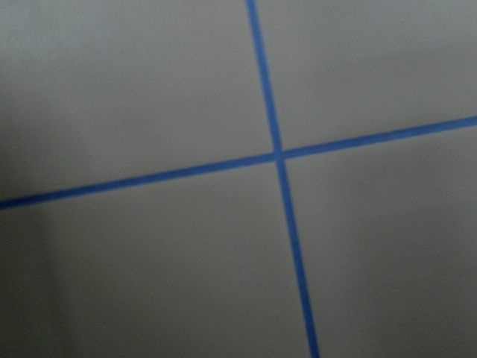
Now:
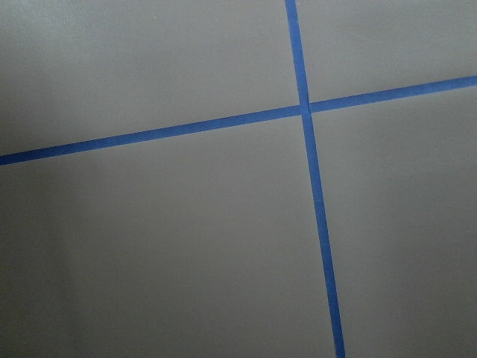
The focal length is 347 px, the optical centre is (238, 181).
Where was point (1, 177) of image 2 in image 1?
out of view
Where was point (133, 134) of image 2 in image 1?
[120, 181]
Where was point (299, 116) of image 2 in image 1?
[274, 163]
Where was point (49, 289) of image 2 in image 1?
[44, 326]
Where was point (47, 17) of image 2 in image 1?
[37, 74]
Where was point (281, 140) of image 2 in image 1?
[257, 185]
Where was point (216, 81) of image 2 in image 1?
[196, 132]
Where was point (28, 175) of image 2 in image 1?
[23, 221]
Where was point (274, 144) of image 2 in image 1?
[251, 188]
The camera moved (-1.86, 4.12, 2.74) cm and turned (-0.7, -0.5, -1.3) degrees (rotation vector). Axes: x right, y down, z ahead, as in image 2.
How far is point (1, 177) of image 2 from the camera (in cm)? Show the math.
Match in image 1: out of view, so can't triangulate
Estimated depth ≈ 37.2 cm
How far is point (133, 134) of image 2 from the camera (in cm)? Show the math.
Match in image 1: (120, 181)
Lens distortion: small
Corrected for the turn = (120, 181) rotated by (0.7, 0.5, 1.3) degrees = (123, 174)
Shift in y = 174 - 134 = 40 px
Pixels from centre = 174 - 181 = -7 px
Depth = (focal length · move down - pixels from centre · move ahead) / shift = (347 · 4.12 - (-7) · 2.74) / 40 = (1429.64 - (-19.18)) / 40 = 1448.82 / 40 = 36.2 cm
